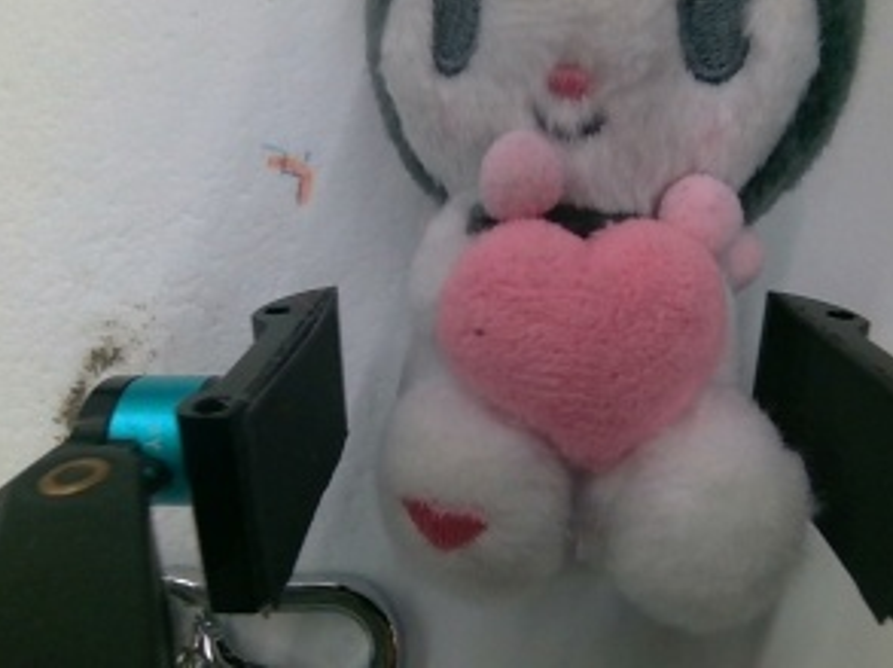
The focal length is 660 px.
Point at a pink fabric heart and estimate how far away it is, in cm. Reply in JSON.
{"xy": [580, 324], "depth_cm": 6.3}
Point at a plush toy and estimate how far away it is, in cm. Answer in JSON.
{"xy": [611, 71], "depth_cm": 7.1}
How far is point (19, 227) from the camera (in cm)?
12.6
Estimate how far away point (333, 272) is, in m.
0.121
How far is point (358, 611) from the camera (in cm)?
11.3
